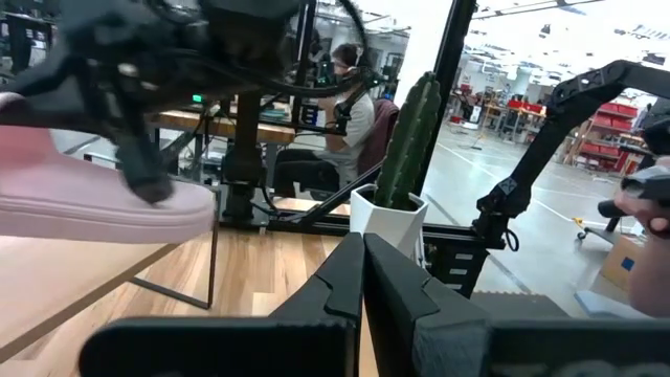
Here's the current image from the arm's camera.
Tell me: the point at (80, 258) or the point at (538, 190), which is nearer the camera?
point at (80, 258)
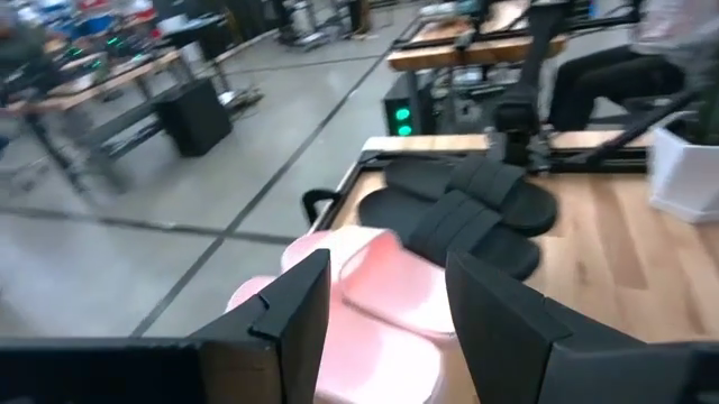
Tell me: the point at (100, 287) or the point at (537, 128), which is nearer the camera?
point at (537, 128)
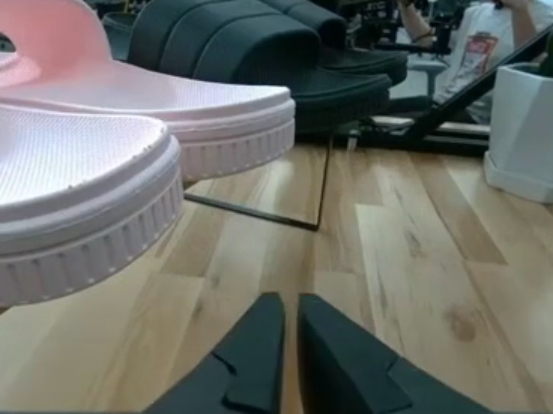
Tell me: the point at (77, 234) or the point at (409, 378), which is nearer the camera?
point at (409, 378)
